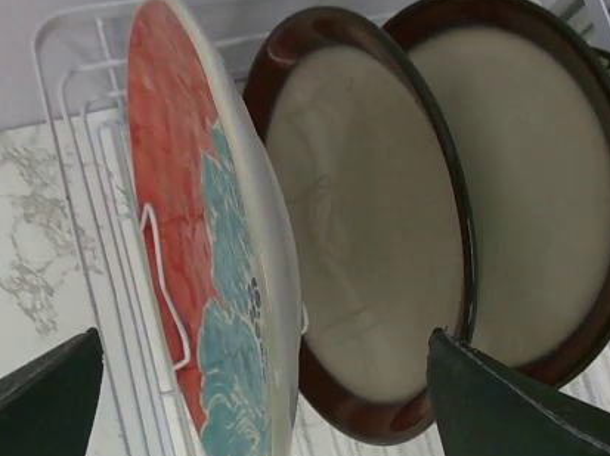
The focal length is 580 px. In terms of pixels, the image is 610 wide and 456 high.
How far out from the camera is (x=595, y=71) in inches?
8.90

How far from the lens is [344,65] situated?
25.9 cm

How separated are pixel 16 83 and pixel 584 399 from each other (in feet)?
1.385

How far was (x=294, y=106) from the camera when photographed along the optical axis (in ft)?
1.003

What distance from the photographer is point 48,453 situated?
10.9cm

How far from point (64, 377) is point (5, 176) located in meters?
0.288

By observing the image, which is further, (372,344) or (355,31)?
(372,344)

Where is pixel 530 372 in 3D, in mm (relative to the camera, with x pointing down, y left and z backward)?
(67, -104, -267)

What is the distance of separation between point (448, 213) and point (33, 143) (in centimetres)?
28.6

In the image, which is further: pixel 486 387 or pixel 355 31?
pixel 355 31

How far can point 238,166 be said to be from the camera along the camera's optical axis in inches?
6.24

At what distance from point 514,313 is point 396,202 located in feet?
0.298

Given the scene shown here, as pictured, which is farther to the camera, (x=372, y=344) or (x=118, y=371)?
(x=118, y=371)

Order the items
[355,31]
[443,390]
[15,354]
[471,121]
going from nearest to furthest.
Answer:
[443,390] → [355,31] → [471,121] → [15,354]

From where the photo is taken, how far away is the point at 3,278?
34.6cm

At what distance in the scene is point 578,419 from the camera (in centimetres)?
8.9

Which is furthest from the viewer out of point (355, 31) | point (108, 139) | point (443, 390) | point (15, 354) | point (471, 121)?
point (108, 139)

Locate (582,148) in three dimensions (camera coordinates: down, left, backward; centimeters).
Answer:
(-3.2, -11.3, -24.3)

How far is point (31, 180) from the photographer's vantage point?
0.365 m

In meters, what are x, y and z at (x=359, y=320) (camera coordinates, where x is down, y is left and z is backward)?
(0.044, -0.026, -0.274)

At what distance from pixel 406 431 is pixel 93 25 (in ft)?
0.832

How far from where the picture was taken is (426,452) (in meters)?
0.373

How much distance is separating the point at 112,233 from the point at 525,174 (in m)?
0.244
